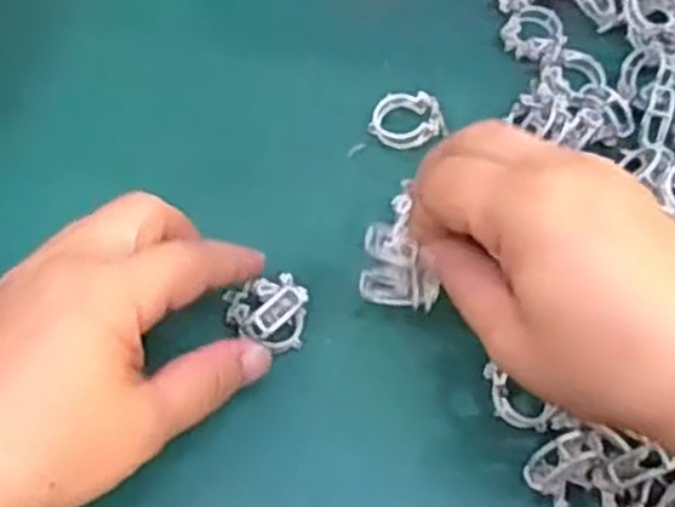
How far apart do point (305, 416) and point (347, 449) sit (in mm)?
19

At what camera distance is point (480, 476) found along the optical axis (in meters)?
0.345

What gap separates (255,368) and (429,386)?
7.4 centimetres

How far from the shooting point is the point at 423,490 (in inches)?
13.48

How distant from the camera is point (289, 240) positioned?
1.245 ft

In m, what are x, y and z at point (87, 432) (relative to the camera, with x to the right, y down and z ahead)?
(-0.074, 0.052, 0.274)

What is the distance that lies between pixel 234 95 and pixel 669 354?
23.5 centimetres

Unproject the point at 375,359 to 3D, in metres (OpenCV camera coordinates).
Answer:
(0.014, 0.040, 0.358)

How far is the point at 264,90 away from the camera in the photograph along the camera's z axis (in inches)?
16.07

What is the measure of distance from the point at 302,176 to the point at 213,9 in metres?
0.101

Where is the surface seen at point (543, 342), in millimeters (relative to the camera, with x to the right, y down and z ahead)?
(57, 24, 257)

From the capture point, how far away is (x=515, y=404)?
1.147 ft

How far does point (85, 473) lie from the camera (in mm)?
277

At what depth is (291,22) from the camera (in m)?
0.423

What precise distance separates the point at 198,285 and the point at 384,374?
90 mm

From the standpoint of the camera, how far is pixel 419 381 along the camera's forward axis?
0.356 metres

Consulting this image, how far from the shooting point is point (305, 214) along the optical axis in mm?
386
